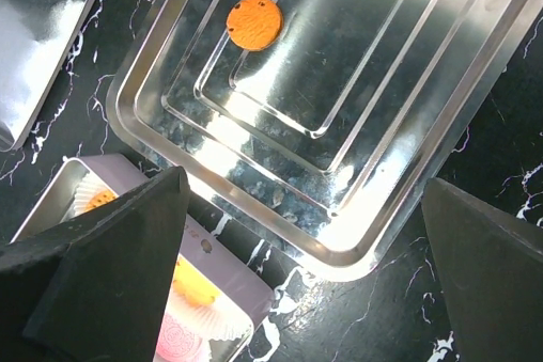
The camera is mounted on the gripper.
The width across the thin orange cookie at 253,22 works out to 4.4 cm.
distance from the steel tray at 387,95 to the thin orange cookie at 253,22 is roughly 11.7 cm
